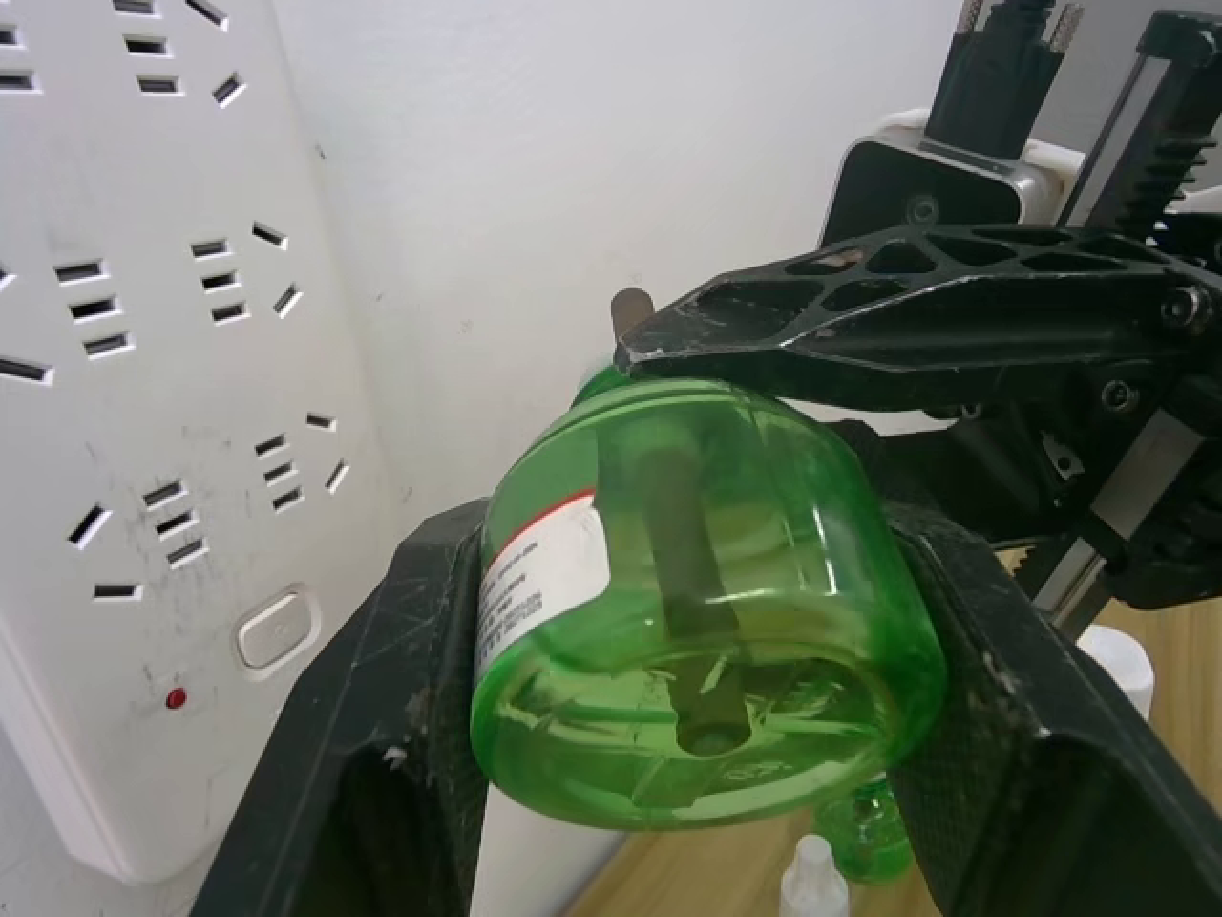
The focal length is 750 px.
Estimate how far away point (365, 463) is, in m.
0.222
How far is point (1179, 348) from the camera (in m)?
0.095
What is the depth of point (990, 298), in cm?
8.9
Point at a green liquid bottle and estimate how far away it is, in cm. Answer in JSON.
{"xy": [707, 650], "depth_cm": 5.9}
